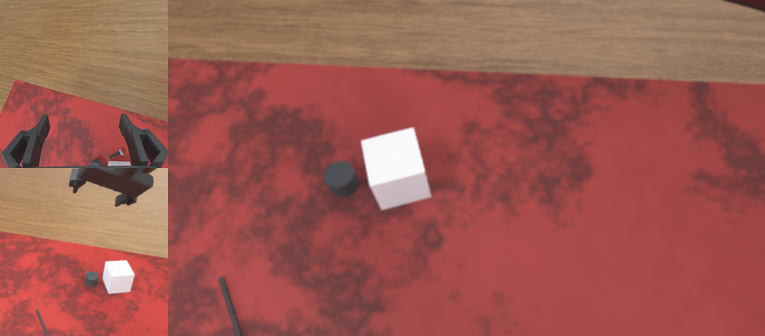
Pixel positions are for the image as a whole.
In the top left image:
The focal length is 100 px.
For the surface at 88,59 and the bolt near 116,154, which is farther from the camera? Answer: Probably the surface at 88,59.
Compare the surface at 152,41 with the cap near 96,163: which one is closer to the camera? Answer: The cap near 96,163 is closer.
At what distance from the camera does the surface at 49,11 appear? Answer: Roughly 1589 mm from the viewpoint.
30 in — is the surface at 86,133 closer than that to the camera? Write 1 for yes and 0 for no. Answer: 1
